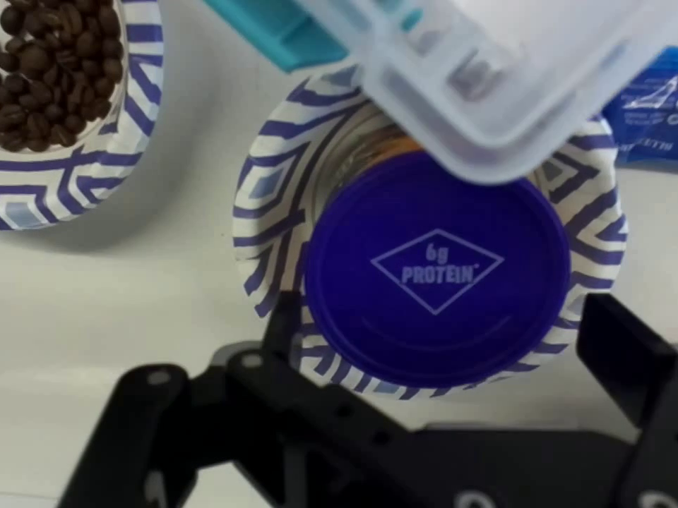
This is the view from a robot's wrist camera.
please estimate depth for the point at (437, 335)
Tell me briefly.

Roughly 18.1 cm from the viewpoint.

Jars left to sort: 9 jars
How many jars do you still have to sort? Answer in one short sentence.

I still have 9 jars to sort.

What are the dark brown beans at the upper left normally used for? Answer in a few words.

Brewing coffee.

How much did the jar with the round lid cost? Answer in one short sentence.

I can't tell its price from the photo.

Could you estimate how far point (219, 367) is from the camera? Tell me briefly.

12.0 cm or so.

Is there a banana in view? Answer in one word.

No

